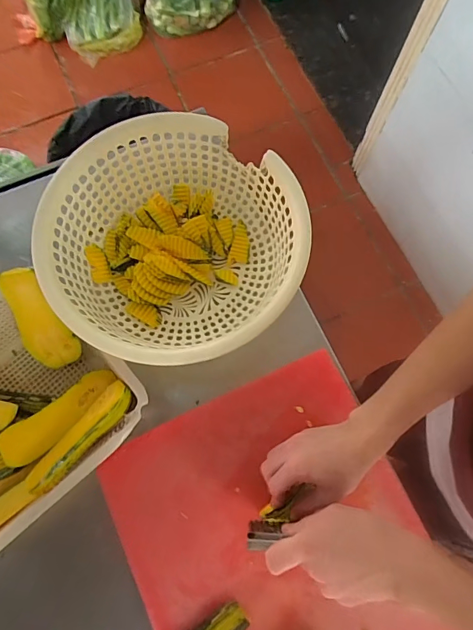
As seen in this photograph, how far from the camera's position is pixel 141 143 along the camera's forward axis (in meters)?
0.576

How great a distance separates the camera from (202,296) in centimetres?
61.7

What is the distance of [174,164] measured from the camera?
0.628 m

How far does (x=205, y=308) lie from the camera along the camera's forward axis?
61.2 centimetres

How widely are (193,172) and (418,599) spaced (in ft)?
1.971

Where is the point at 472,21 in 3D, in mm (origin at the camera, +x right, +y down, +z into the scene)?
(581, -723, 985)

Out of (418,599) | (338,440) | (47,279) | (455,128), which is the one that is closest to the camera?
(418,599)

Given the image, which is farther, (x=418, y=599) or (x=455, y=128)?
(x=455, y=128)

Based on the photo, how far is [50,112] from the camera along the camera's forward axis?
2031 millimetres

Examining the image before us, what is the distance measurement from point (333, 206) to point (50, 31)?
1.688 meters

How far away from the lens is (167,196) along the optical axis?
0.662 m

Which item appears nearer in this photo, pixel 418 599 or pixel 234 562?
pixel 418 599

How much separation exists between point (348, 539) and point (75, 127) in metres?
1.307

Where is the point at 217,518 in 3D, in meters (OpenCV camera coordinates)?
(-0.024, 0.263, 0.516)

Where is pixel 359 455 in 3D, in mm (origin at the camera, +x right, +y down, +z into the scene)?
(131, 150, 427)

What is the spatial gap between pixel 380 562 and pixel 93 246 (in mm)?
536

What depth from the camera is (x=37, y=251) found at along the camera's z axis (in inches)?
19.81

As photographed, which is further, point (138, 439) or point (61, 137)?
point (61, 137)

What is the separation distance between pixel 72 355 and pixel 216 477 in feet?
0.871

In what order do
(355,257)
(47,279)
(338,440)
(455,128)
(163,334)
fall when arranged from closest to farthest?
(338,440) < (47,279) < (163,334) < (455,128) < (355,257)

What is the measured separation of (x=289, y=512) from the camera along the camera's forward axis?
48.2 centimetres

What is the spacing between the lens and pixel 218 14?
2036mm

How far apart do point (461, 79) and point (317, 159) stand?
2.401 ft
